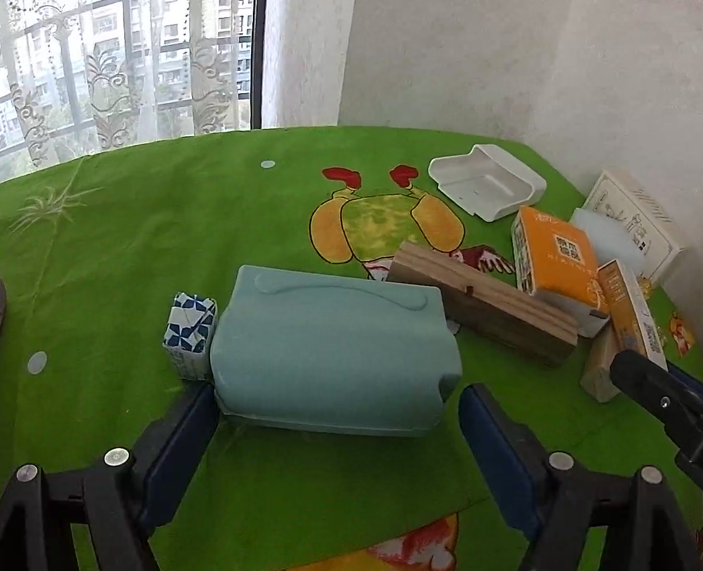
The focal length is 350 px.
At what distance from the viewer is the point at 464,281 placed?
15.5 cm

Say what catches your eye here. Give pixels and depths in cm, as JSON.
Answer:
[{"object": "green-clothed bench", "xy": [126, 250], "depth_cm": 15.9}, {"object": "pale teal container", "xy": [333, 353], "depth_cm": 10.3}, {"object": "small blue-and-white patterned packet", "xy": [190, 333], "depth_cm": 10.2}]

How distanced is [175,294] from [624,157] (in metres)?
0.373

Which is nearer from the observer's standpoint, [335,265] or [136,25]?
[335,265]

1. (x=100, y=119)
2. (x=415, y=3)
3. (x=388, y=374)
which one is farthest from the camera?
(x=100, y=119)

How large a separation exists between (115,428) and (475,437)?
0.414 feet

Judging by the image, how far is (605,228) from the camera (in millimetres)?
205

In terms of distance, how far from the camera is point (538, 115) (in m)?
0.329

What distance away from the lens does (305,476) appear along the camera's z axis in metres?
0.109

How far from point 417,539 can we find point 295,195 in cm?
18.8

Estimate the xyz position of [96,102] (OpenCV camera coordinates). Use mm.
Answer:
(-440, -323, 440)

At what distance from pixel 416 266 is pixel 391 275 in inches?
0.47

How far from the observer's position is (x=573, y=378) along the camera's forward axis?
0.498 feet

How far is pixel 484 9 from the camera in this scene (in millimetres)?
226

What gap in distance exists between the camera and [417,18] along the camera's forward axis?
22.5 cm

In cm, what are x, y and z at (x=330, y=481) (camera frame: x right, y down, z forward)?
(-0.7, 6.7, 10.8)

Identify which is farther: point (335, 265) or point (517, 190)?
point (517, 190)

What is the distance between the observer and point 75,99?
41.1 centimetres
